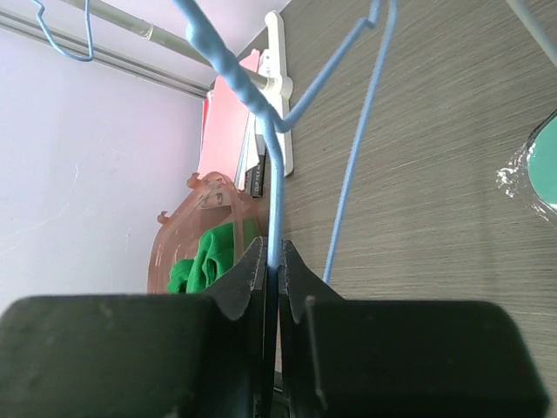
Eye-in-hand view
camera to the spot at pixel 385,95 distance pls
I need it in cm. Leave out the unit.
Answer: 45.5
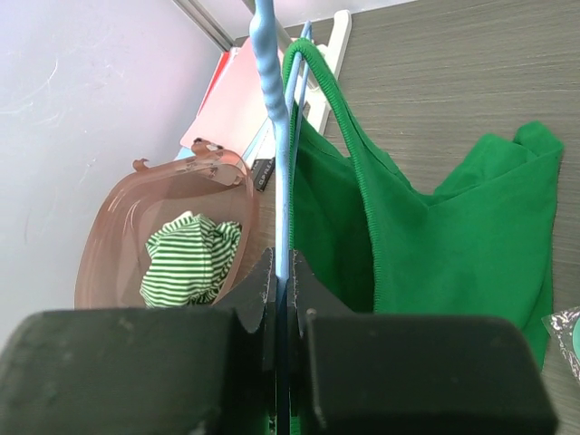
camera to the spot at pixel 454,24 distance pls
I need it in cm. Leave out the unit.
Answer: 56.2
